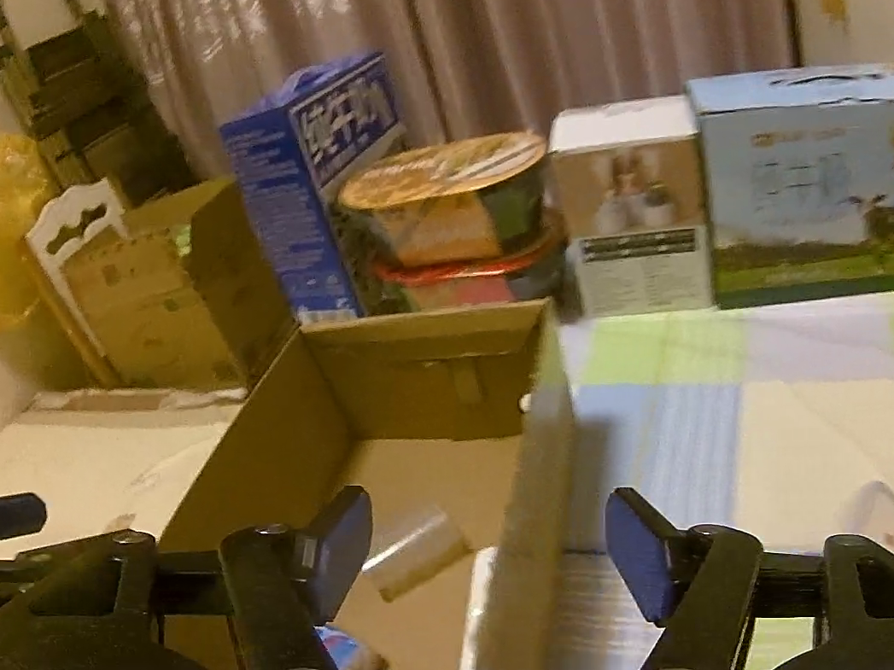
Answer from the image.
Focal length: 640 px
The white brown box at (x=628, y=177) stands 0.181 m high.
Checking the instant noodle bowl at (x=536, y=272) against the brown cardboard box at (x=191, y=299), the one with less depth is the instant noodle bowl.
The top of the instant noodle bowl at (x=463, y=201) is 0.173 m above the tabletop.
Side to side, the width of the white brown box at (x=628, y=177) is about 0.129 m.
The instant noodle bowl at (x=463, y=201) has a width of 0.170 m.
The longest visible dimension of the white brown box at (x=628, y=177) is 0.207 m.
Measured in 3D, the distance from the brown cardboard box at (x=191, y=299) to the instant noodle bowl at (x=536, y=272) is 0.872 m.
